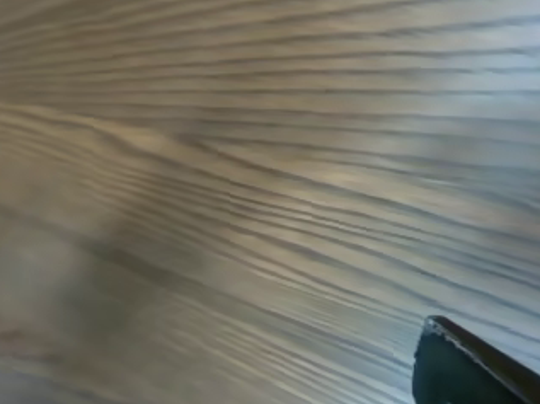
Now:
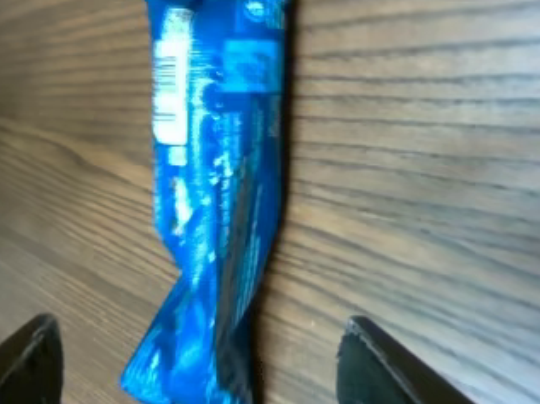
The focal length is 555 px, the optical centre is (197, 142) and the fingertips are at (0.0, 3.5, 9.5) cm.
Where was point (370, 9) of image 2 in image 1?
out of view
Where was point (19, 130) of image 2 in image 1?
[54, 117]
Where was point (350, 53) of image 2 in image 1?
[418, 29]
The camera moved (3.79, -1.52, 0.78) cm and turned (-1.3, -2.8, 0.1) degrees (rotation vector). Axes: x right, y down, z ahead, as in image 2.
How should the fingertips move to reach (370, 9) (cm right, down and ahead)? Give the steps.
Same point in image 1: out of view, so can't triangulate
Depth ≈ 17.9 cm
Right of the camera = (x − centre x) × depth ÷ focal length = (370 − 197) × 17.9 ÷ 555 = 5.6 cm
Down from the camera = (y − centre y) × depth ÷ focal length = (9 − 142) × 17.9 ÷ 555 = -4.3 cm
From the fingertips = (right, down, depth) − fingertips = (5.6, -4.3, 17.9) − (0.0, 3.5, 9.5) = (5.6, -7.8, 8.4) cm
If I closed now, would that point be between the fingertips? no
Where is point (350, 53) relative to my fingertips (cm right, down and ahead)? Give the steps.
Same point in image 1: (418, 29)
Lens distortion: small
With the camera's turn undone = (418, 29) rotated by (1.3, 2.8, -0.1) degrees = (451, 13)
Parallax in x = 451 − 350 = 101 px
Pixels from centre = 451 − 197 = 254 px
Depth = (focal length × move right − pixels from centre × move ahead) ÷ parallax = (555 × 3.79 − 254 × 0.78) ÷ 101 = (2103.45 − 198.12) ÷ 101 = 1905.33 ÷ 101 = 18.9 cm
Right of the camera = (x − centre x) × depth ÷ focal length = (350 − 197) × 18.9 ÷ 555 = 5.2 cm
Down from the camera = (y − centre y) × depth ÷ focal length = (53 − 142) × 18.9 ÷ 555 = -3.0 cm
From the fingertips = (right, down, depth) − fingertips = (5.2, -3.0, 18.9) − (0.0, 3.5, 9.5) = (5.2, -6.5, 9.4) cm
If I closed now, would that point be between the fingertips? no
